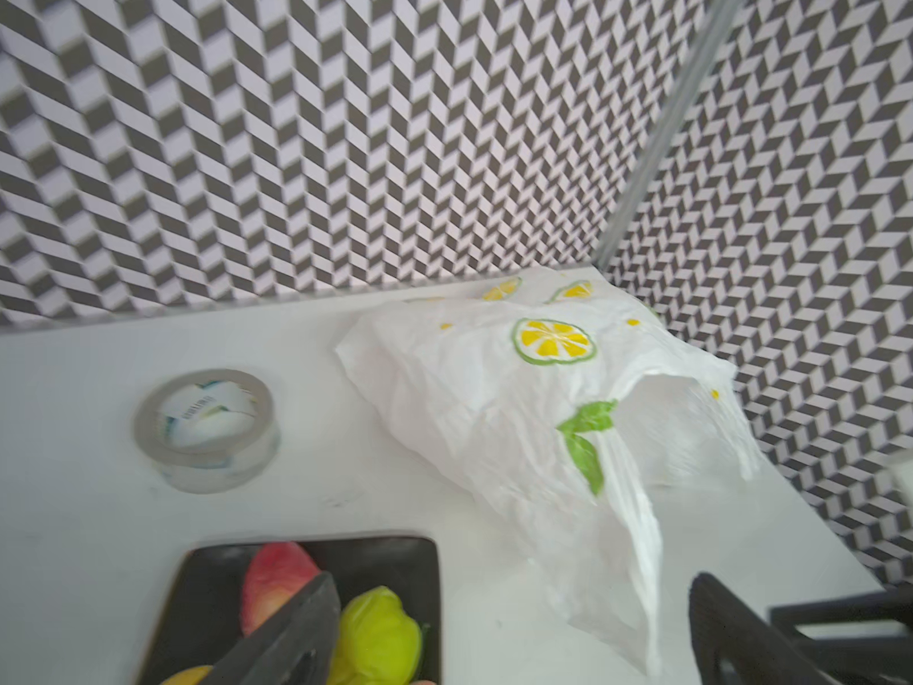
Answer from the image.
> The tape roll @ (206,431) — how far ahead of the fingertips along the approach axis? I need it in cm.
About 25.9 cm along the axis.
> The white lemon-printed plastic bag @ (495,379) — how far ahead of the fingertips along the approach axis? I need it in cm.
About 18.0 cm along the axis.
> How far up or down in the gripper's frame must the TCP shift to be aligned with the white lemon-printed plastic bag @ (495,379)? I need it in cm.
Go 3.7 cm down.
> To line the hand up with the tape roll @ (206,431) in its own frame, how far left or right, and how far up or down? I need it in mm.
Shift 298 mm to the left and 133 mm down.
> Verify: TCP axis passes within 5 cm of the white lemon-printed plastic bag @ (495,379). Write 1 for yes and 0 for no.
1
